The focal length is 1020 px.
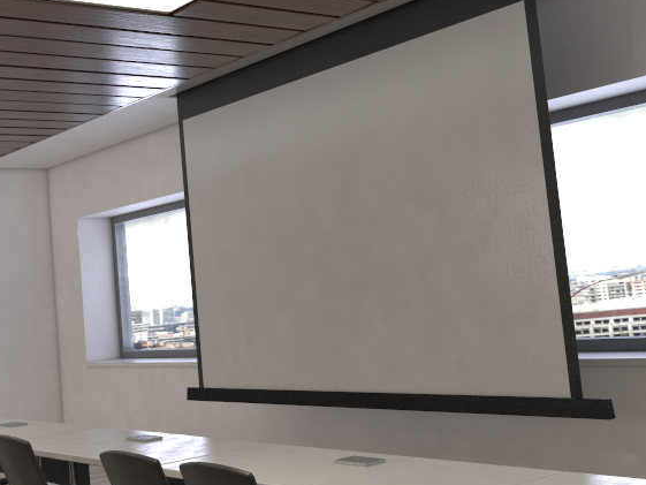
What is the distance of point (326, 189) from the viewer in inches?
243

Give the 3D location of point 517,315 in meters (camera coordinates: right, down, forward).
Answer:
(0.96, 0.35, 5.11)

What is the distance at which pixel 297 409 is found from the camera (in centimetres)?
749

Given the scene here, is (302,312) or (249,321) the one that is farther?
(249,321)

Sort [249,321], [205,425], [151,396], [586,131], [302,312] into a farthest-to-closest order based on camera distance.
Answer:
[151,396], [205,425], [249,321], [302,312], [586,131]

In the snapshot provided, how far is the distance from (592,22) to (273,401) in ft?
10.0

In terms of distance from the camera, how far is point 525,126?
16.4 feet

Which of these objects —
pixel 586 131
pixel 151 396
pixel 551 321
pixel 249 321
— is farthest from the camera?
pixel 151 396

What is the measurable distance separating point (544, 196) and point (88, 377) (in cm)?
624

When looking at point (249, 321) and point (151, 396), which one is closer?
point (249, 321)

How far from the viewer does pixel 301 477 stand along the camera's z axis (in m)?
3.52

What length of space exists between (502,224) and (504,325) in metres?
0.51

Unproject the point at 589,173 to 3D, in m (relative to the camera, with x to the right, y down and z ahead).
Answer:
(1.55, -0.41, 6.00)

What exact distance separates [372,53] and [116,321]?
17.6 feet

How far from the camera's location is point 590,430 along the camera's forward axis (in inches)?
220

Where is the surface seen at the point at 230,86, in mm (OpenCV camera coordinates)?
(-628, -1060, 6895)

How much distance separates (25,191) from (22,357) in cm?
168

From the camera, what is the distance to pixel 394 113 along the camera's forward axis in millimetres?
5699

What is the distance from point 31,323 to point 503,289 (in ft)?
21.1

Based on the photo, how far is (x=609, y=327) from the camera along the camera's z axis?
595cm

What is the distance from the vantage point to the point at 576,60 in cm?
552

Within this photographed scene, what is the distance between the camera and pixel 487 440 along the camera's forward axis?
20.1 feet

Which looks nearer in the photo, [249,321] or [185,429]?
[249,321]
